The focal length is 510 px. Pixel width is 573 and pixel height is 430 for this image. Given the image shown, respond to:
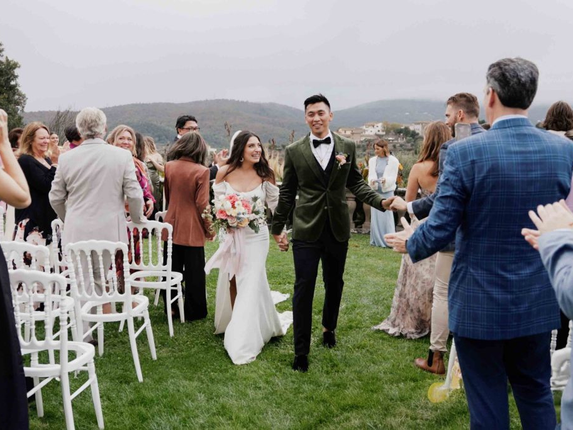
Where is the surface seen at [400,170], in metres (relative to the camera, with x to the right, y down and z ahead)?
(3.09, -1.19, 13.76)

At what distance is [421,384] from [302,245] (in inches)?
59.8

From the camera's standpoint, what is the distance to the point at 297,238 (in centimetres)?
453

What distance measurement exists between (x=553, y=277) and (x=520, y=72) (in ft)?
3.59

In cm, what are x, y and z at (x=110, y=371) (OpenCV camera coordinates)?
(-155, 137, 449)

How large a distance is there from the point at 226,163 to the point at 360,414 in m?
2.84

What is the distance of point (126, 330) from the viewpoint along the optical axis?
563 cm

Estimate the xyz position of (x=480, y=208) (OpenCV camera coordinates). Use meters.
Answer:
(0.91, -0.03, 2.41)

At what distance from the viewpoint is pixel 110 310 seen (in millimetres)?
5452

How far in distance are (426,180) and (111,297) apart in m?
2.89

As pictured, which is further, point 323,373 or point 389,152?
point 389,152

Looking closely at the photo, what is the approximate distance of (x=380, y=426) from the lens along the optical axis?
11.6 ft

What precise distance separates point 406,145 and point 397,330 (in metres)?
18.8

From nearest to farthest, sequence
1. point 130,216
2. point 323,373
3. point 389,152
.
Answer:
point 323,373 < point 130,216 < point 389,152

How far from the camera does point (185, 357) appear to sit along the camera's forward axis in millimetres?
4880

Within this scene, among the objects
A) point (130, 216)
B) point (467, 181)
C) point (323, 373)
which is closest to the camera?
point (467, 181)

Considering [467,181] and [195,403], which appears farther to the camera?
[195,403]

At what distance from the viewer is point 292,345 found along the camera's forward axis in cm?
511

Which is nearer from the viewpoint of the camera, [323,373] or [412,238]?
[412,238]

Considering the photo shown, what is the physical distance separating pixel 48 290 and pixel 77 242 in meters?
1.29

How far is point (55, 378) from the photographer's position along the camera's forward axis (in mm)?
4316

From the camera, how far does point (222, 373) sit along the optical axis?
14.7 ft

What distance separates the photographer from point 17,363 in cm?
276
